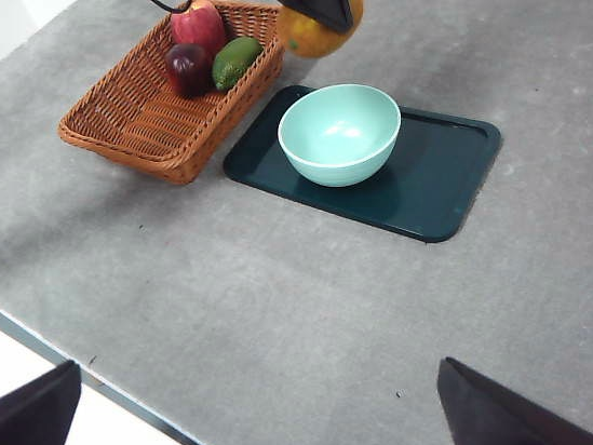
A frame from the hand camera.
* **the tray seen at x=419, y=199 approach depth from fingertips:** 364 millimeters.
* **required vertical TCP shift to the bowl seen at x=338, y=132, wrist frame:** Up: 8 millimeters.
* **required lateral move for the bowl:** Right.
* **the bowl camera distance:** 528 millimeters.
* **the tray seen at x=419, y=199 lateral side relative to the gripper:** Right.
